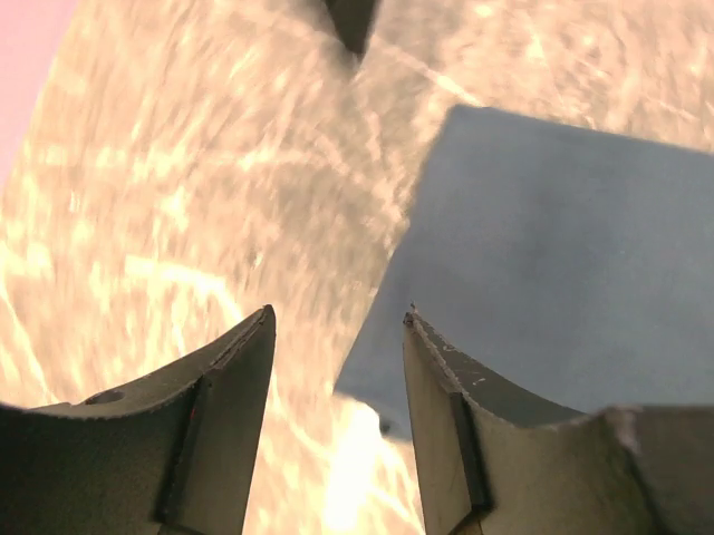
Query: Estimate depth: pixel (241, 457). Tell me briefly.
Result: 11.0 cm from the camera.
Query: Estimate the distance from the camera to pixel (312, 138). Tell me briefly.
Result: Depth: 37.3 cm.
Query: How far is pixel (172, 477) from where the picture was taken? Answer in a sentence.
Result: Pixel (172, 477) sits about 7.0 cm away.
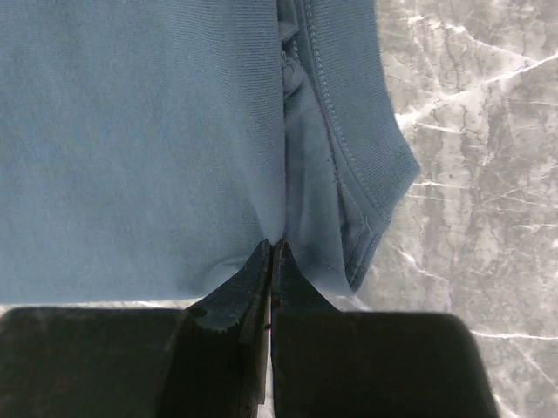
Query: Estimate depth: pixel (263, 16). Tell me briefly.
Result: 11.3 cm from the camera.
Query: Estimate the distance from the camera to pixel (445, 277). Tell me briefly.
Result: Depth: 16.4 cm.
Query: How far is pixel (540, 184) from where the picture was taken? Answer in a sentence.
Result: Pixel (540, 184) sits about 14.1 cm away.
